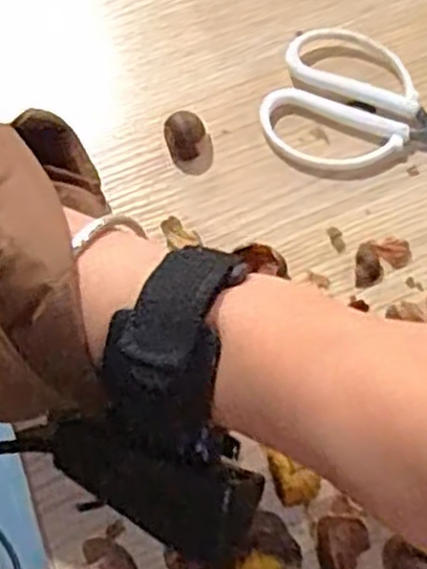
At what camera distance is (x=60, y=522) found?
302 mm

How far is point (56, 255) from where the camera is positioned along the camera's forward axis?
0.259m

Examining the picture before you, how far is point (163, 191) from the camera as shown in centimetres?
35.9

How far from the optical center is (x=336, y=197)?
35.1 centimetres

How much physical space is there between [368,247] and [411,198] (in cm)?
3.5

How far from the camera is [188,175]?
358 millimetres

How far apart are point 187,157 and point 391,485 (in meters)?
0.188

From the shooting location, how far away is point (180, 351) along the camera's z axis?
0.231 meters

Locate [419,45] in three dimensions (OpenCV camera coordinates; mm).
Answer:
(109, -126, 386)

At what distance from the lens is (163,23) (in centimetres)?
39.3

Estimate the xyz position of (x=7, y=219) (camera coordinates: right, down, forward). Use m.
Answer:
(-0.073, -0.023, 0.264)

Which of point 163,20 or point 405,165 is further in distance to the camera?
point 163,20

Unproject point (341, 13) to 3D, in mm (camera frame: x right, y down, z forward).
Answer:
(70, -148, 394)

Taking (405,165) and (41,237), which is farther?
(405,165)

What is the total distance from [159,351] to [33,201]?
0.270 ft

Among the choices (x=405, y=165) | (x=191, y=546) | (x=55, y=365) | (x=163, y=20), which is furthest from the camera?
(x=163, y=20)

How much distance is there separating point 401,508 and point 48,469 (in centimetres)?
14.6

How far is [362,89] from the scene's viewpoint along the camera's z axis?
14.48 inches

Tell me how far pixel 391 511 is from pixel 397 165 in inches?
7.12

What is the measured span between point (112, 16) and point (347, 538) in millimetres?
278

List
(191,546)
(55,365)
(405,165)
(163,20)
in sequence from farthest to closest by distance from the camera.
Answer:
(163,20)
(405,165)
(191,546)
(55,365)

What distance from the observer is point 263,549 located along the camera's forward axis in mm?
285

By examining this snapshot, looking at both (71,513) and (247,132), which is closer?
(71,513)
